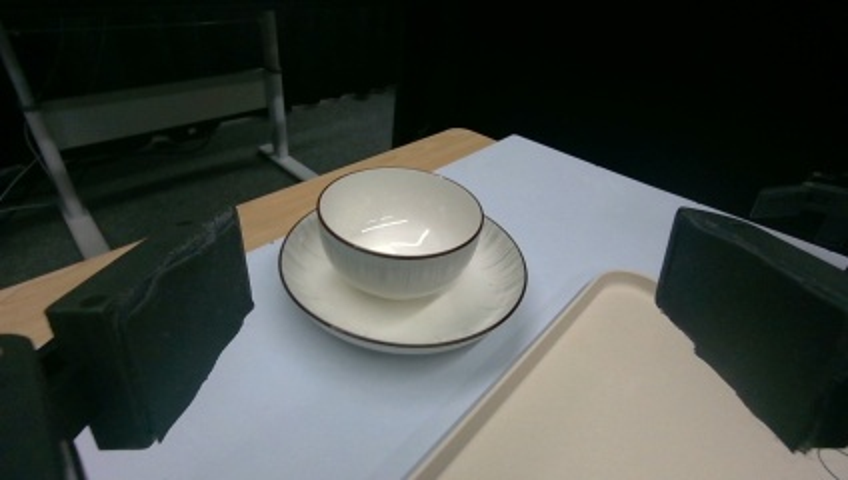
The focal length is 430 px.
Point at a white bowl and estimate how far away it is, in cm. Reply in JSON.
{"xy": [401, 217], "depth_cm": 35.8}
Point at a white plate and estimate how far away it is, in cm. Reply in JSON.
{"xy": [435, 325], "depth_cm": 30.2}
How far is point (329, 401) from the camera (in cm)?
25.2
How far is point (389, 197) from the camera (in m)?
0.347
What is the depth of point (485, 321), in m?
0.297
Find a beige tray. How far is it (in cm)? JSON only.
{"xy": [611, 407], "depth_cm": 26.6}
